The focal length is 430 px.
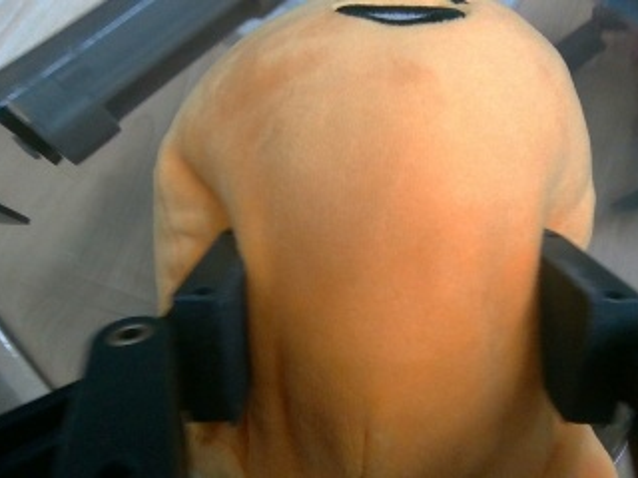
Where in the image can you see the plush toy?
(373, 247)

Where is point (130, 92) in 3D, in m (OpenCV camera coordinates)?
(-0.053, -0.042, 0.127)

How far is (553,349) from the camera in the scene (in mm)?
78

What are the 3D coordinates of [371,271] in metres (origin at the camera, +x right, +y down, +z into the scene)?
(0.009, 0.006, 0.075)

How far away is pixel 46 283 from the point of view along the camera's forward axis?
22.5 centimetres

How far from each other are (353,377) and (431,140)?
4.4cm

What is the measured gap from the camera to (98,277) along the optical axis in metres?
0.224

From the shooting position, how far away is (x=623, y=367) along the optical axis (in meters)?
0.068

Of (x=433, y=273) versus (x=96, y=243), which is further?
(x=96, y=243)

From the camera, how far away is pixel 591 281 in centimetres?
7.0

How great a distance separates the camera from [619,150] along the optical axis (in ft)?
0.755

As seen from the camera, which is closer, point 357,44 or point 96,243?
point 357,44

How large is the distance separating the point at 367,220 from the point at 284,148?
2.1 cm

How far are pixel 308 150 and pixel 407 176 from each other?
1.9 cm

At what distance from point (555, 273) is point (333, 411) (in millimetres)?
48

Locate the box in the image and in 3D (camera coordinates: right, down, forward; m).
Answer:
(44,110), at (-0.067, -0.032, 0.111)

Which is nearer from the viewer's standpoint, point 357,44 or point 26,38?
point 357,44

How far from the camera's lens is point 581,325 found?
69 millimetres

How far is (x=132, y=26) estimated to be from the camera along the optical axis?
4.67 inches
